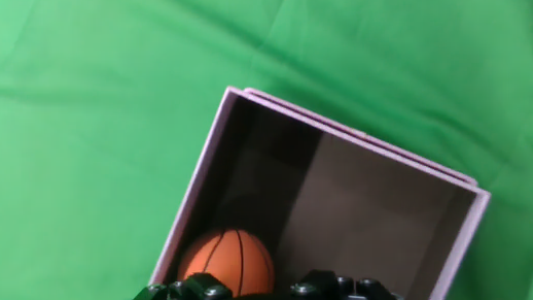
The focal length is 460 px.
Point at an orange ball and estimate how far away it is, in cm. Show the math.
Location: (227, 255)
Opposite edges: (181, 263), (272, 263)
Size in pixels = 272 - 181 = 91 px
Physical size ≈ 5.4 cm
Distance = focal length * physical size / size in pixels = 460 * 5.4 / 91 = 27.3 cm
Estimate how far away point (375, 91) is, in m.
0.315
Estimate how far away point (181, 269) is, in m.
0.278
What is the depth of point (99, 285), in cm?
34.4
